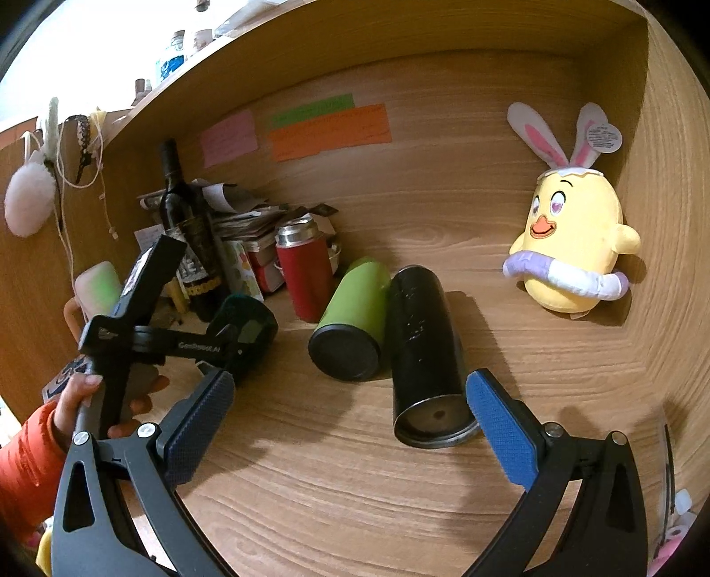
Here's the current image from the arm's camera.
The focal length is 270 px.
which nearer pixel (474,390) or pixel (447,498): pixel (474,390)
black bottle visible: yes
yellow plush chick pixel: (570,249)
3D dist pixel (286,374) to pixel (221,230): 10.1 in
